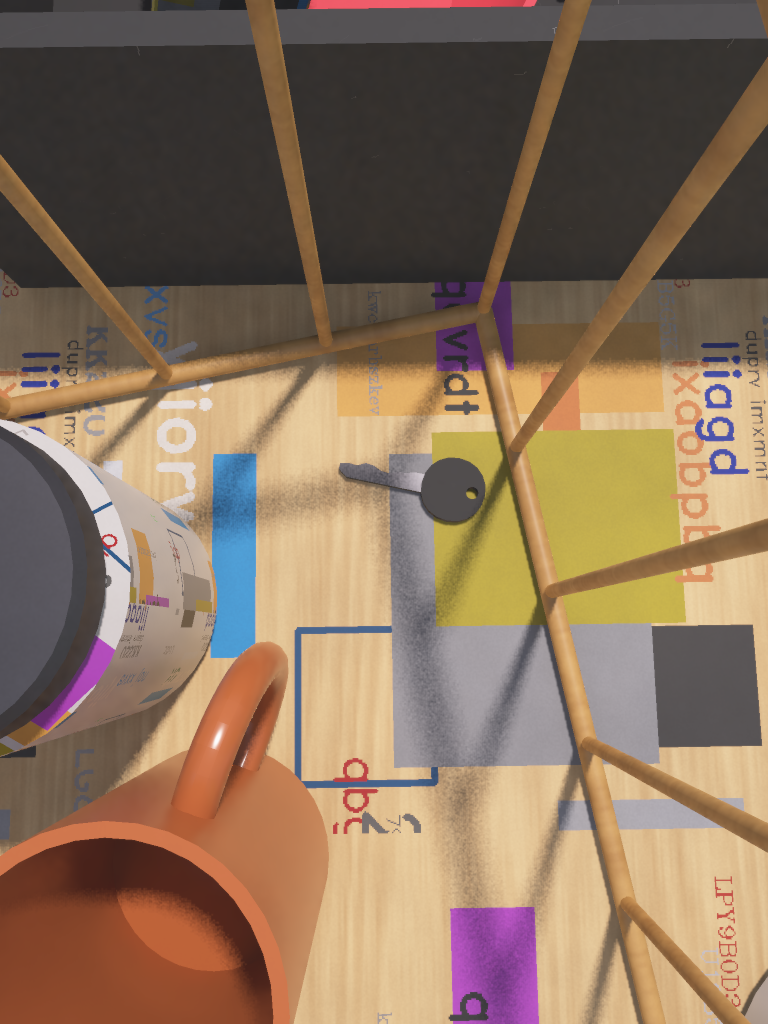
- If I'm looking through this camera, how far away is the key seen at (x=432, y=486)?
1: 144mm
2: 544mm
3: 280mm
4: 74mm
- 3
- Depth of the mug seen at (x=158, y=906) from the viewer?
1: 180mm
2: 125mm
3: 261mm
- 3
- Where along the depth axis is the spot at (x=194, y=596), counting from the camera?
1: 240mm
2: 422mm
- 1
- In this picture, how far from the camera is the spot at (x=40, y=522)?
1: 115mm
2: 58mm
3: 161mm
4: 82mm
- 3
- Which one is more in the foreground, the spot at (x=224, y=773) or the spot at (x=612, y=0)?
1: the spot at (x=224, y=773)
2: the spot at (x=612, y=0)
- 1
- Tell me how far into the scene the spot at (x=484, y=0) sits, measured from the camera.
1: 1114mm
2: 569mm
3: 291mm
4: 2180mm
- 3
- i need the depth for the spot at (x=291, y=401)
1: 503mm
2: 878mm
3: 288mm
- 3
